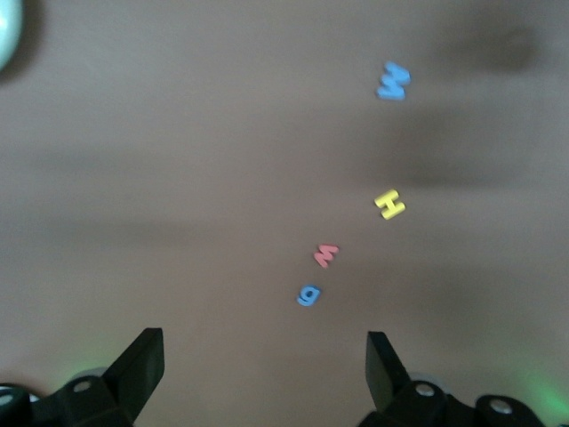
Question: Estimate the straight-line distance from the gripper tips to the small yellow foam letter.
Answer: About 35 centimetres from the small yellow foam letter.

